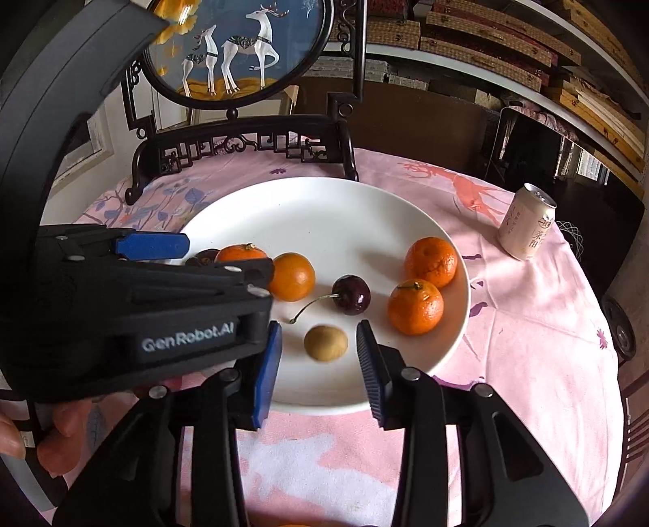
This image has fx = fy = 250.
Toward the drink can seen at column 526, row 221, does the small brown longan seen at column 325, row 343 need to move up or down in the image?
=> Up.
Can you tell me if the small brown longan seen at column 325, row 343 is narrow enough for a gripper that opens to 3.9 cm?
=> Yes.
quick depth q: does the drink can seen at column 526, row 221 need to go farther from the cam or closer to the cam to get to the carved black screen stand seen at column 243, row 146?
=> Farther.
